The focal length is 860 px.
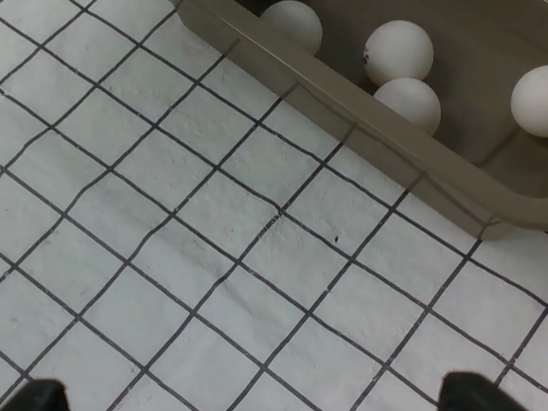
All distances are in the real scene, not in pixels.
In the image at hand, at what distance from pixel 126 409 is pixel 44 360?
5.1 centimetres

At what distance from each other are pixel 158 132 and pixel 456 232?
18.1 centimetres

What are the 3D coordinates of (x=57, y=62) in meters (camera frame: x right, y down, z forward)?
(-0.135, -0.089, 0.528)

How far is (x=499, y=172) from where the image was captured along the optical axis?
0.497 meters

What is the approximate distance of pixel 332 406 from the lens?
432 mm

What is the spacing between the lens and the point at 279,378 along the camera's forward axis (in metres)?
0.438

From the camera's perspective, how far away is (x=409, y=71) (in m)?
0.508

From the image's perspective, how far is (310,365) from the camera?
44.2 centimetres

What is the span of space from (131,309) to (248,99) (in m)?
0.149

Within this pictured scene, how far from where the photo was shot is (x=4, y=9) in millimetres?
547

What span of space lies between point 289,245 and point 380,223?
5.3 centimetres

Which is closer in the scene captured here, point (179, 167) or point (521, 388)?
point (521, 388)

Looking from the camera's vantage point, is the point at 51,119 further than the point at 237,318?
Yes

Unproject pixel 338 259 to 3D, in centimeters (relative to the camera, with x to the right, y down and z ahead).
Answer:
(3.5, 2.9, 47.0)

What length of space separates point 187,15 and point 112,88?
0.064 meters

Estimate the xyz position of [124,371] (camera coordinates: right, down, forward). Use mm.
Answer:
(-77, 86, 437)

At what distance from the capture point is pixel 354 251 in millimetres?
472

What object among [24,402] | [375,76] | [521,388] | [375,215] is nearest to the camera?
[24,402]

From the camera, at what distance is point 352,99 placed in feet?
1.350

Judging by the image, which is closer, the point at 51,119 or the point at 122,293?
the point at 122,293

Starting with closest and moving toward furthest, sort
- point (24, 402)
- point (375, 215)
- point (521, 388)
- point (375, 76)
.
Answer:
point (24, 402) < point (521, 388) < point (375, 215) < point (375, 76)

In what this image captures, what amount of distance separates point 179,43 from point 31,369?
0.729ft

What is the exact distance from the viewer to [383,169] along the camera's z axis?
0.490 m
